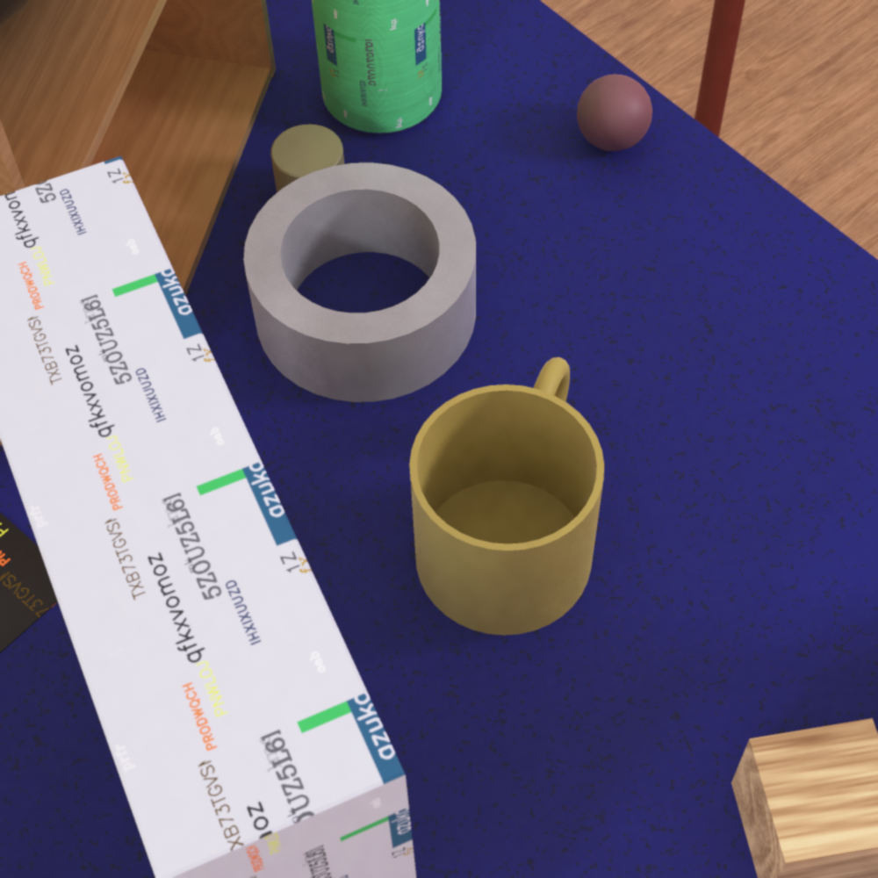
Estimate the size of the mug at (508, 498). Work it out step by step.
Physical size ≈ 11.0 cm
Edges: (501, 385), (518, 633)
Apparent size = sqrt((518 - 501)^2 + (633 - 385)^2) = 249 px
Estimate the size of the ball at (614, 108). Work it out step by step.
Physical size ≈ 3.9 cm
Edges: (614, 75), (614, 150)
Apparent size = 150 - 75 = 75 px
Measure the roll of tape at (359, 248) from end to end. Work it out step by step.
Physical size ≈ 12.0 cm
Edges: (359, 163), (359, 401)
Apparent size = 401 - 163 = 238 px
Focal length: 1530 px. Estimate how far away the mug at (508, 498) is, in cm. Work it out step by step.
Depth = focal length * physical size / apparent size = 1530 * 11.0 / 249 = 67.6 cm
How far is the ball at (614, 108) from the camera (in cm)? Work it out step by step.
Depth = focal length * physical size / apparent size = 1530 * 3.9 / 75 = 79.6 cm
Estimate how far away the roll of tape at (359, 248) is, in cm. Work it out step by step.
Depth = focal length * physical size / apparent size = 1530 * 12.0 / 238 = 77.1 cm
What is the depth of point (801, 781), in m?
0.583
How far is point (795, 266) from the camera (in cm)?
78.0
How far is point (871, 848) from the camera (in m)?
0.570
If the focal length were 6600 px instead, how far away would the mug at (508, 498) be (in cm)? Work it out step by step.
Depth = focal length * physical size / apparent size = 6600 * 11.0 / 249 = 291.6 cm
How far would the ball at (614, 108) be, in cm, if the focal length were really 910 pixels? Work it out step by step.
Depth = focal length * physical size / apparent size = 910 * 3.9 / 75 = 47.3 cm
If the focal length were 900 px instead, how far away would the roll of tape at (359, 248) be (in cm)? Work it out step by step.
Depth = focal length * physical size / apparent size = 900 * 12.0 / 238 = 45.4 cm
